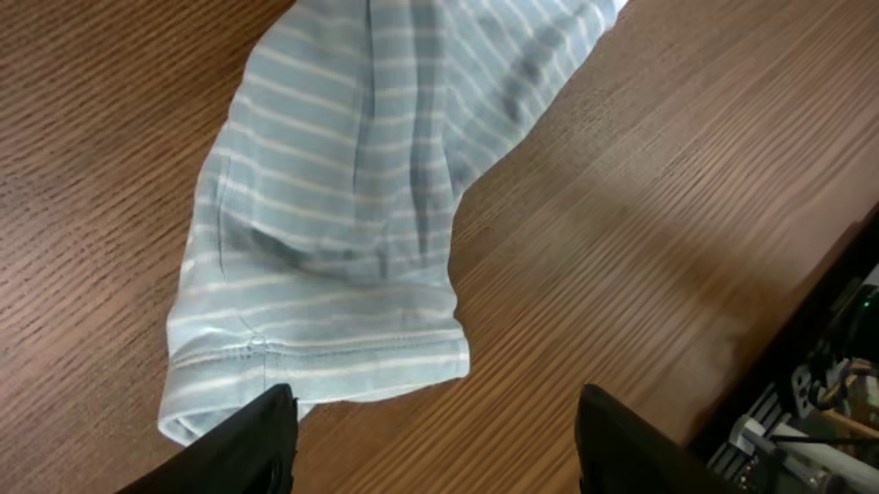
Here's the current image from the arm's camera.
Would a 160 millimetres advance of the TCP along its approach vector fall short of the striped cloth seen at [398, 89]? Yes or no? No.
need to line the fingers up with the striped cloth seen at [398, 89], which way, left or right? Easy: left.
